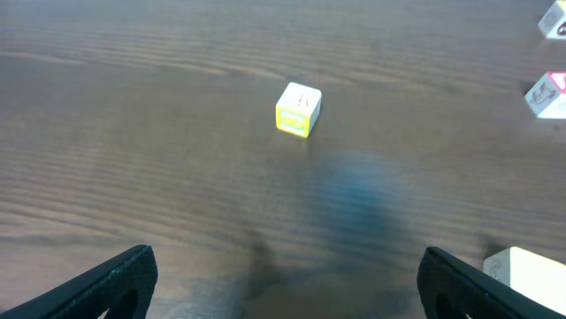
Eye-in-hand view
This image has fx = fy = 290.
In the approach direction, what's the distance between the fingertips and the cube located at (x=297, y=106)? Roughly 159 mm.
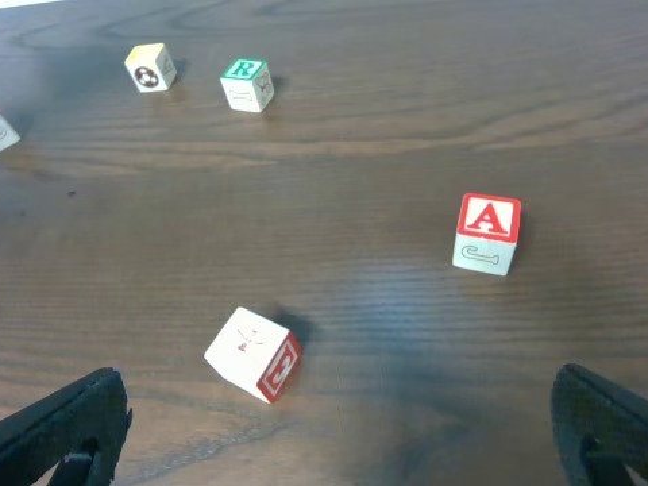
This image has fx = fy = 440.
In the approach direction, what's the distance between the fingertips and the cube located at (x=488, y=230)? Roughly 133 mm.
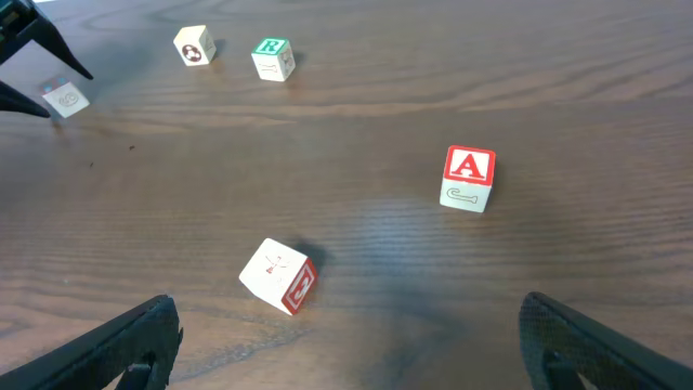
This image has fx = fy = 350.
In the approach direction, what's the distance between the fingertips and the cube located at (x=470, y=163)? Roughly 141 mm.
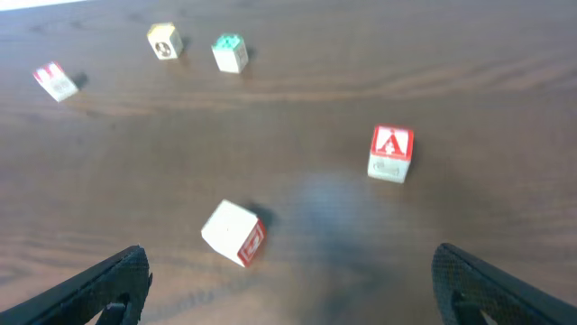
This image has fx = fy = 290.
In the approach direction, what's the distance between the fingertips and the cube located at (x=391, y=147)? Roughly 137 mm.
